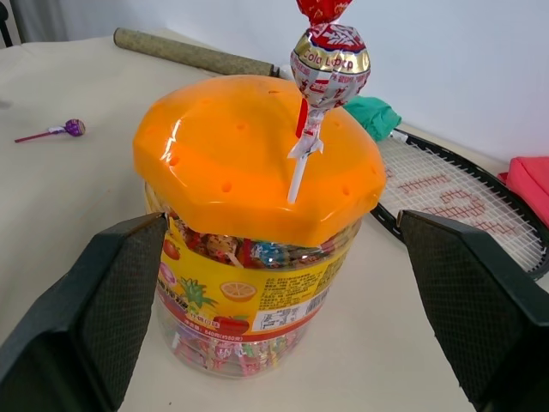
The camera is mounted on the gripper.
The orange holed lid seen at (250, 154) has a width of 13.7 centimetres.
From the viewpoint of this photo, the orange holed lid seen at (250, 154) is 16.3 centimetres away.
